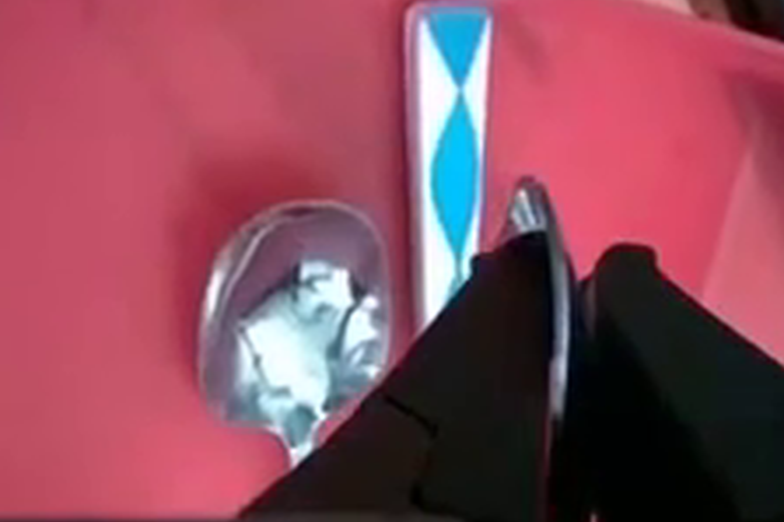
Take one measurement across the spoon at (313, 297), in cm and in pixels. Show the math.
True size ≈ 4.4 cm
Opposite edges: (212, 405), (375, 233)
Size in the image = √((375 − 212)² + (405 − 233)²) = 237 px
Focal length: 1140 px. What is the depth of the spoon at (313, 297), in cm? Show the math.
Depth = focal length × true size ÷ size in the image = 1140 × 4.4 ÷ 237 = 21.2 cm
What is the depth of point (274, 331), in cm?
20.0
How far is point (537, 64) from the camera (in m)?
0.228
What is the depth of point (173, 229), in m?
0.205
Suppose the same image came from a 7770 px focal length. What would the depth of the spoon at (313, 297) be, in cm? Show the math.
Depth = focal length × true size ÷ size in the image = 7770 × 4.4 ÷ 237 = 144.3 cm
